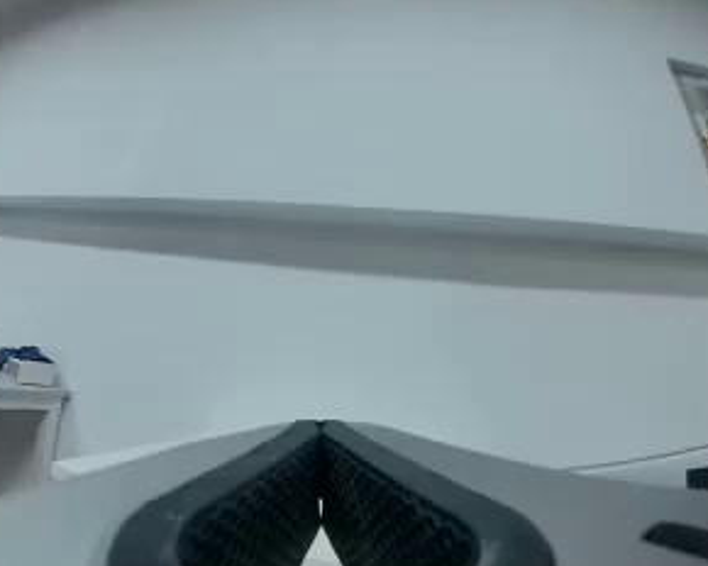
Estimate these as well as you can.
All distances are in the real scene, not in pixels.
Pixel column 582, row 403 and pixel column 633, row 174 sit about 71 centimetres from each other.
The vector from pixel column 557, row 413 to pixel column 587, row 232 has a length of 54 centimetres.
Between pixel column 582, row 403 and pixel column 37, row 76, the nearer to the camera turns out to be pixel column 582, row 403.
Pixel column 587, row 232 is at a depth of 104 centimetres.
The segment joining pixel column 37, row 76 and pixel column 125, row 330 has a length of 162 centimetres.
The camera sees pixel column 557, row 413 at a depth of 102 centimetres.
The camera is separated from pixel column 125, row 330 by 118 centimetres.
